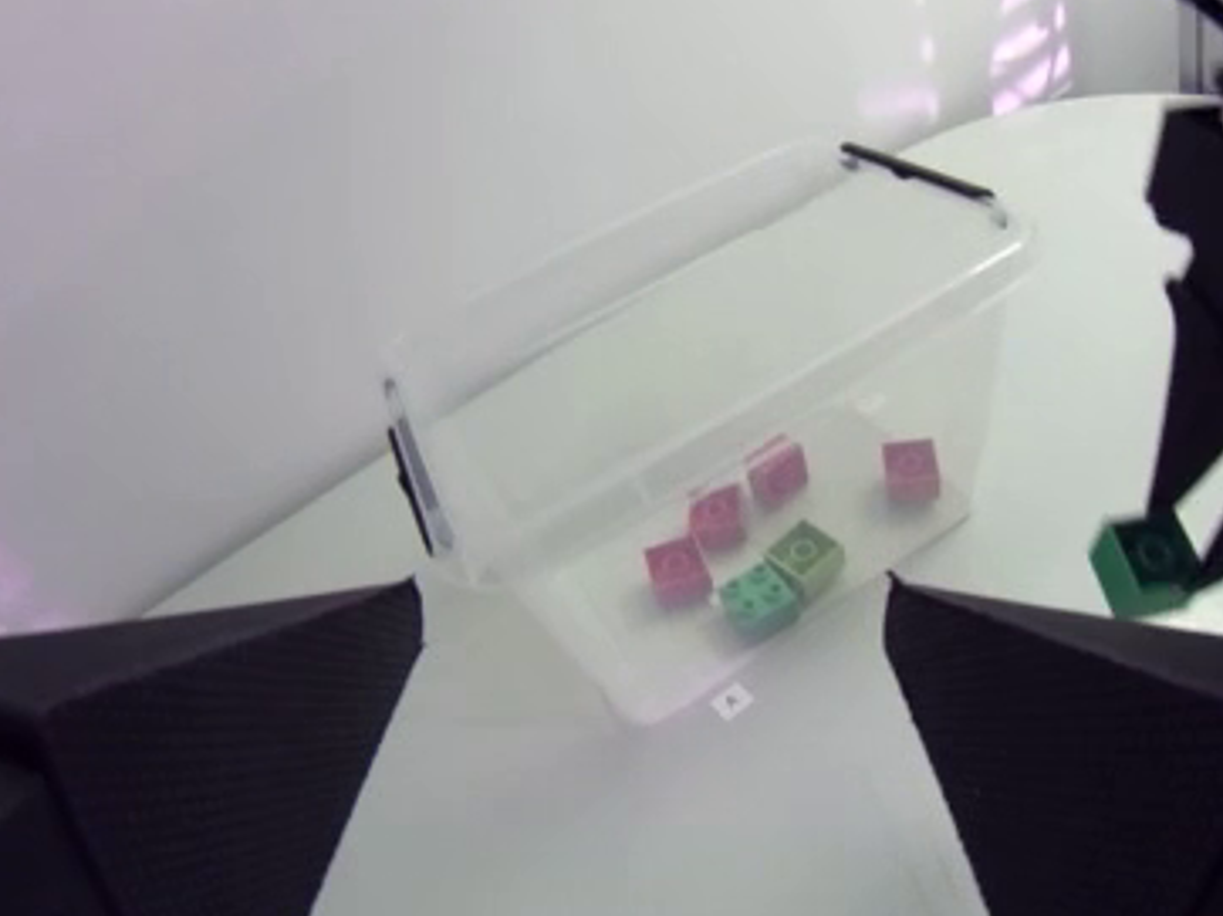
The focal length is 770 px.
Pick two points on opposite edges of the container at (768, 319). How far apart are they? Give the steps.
Real span ≈ 23.5 cm
Edges: (638, 216), (837, 604)
Span in the image = √((837 - 638)² + (604 - 216)²) = 436 px
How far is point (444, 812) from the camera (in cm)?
35.2
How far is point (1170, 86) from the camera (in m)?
1.18
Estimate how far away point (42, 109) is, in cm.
36.9
